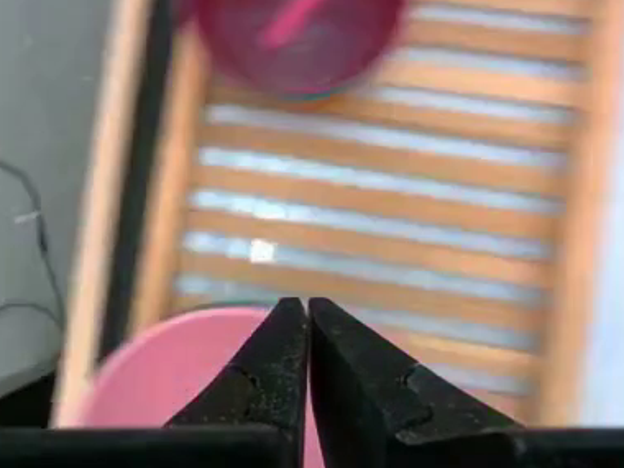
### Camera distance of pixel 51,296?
111.4 cm

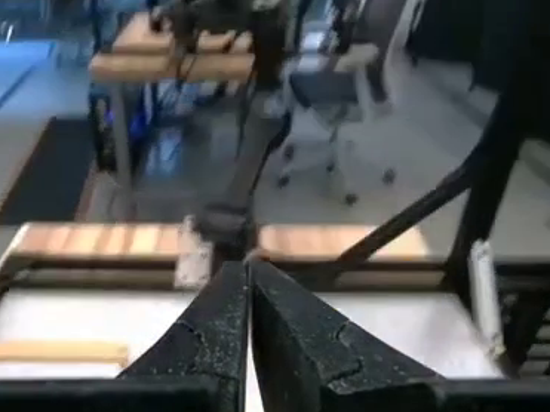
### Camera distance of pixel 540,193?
271.2 cm

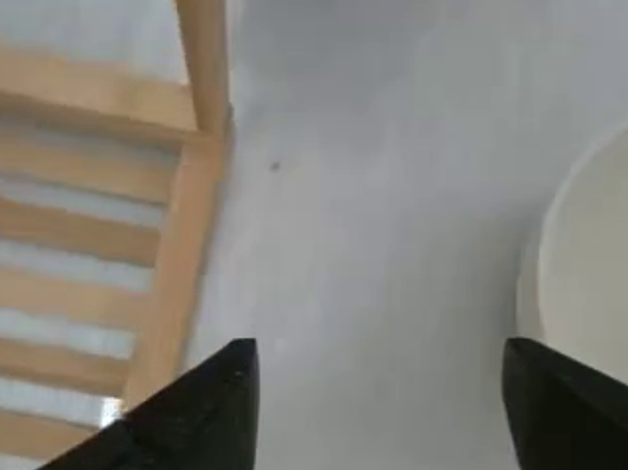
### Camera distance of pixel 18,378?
24.6 cm

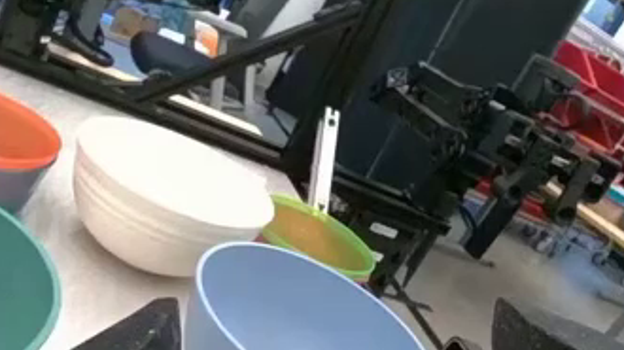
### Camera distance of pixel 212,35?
287.4 cm

